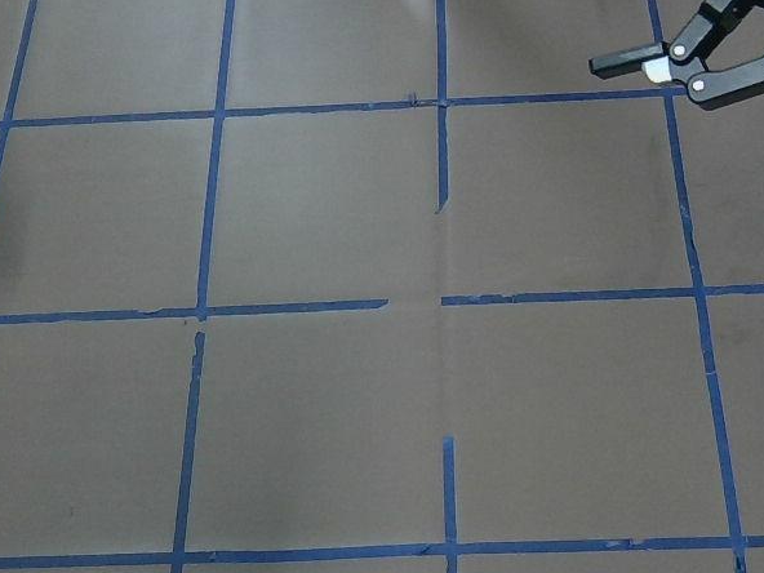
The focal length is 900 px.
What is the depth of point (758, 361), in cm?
84.0
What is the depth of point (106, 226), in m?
0.941
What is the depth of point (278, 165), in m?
0.958
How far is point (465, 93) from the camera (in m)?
0.987
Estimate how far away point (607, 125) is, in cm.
95.3
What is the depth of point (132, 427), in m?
0.849
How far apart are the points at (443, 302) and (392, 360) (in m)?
0.077
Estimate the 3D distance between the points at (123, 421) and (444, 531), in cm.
32.1
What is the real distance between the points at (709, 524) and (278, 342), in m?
0.429
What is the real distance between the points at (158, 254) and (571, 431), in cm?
45.1
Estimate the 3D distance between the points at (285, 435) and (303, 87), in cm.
39.9
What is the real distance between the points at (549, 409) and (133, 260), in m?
0.446
